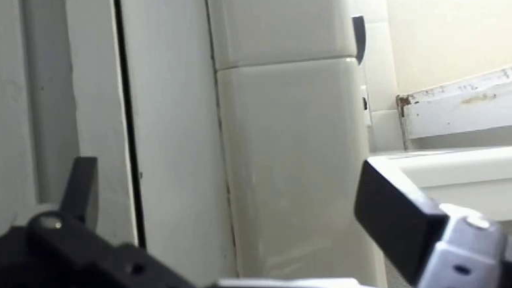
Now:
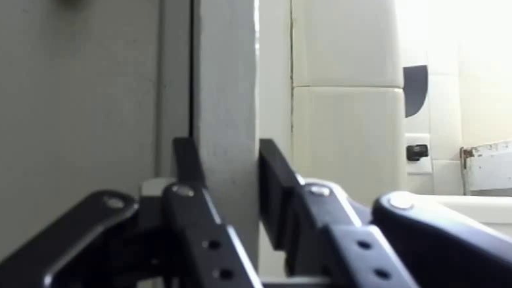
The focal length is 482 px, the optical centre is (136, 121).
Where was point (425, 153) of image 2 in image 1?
[364, 106]
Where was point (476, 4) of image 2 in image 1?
out of view
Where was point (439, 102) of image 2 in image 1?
[373, 51]
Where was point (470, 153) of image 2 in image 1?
[406, 101]
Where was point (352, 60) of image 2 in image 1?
[290, 27]
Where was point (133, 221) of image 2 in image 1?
on the gripper
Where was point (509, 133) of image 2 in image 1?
[442, 75]
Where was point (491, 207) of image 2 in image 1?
[444, 166]
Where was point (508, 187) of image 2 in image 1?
[447, 132]
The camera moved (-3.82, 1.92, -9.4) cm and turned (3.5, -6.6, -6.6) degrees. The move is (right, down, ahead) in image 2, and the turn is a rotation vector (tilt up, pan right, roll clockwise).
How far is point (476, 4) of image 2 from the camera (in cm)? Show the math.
In image 1: out of view, so can't triangulate
Depth ~ 109.2 cm
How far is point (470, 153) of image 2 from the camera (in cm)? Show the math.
In image 1: (406, 101)
Lens distortion: small
With the camera's turn undone = (406, 101) rotated by (-3.5, 6.6, 6.6) degrees = (483, 167)
Parallax in y = 167 - 153 = 14 px
Pixels from centre = 167 - 121 = 46 px
Depth = (focal length * move down - pixels from centre * move ahead) / parallax = (482 * 1.92 - 46 * (-9.4)) / 14 = (925.44 - (-432.4)) / 14 = 1357.84 / 14 = 97.0 cm
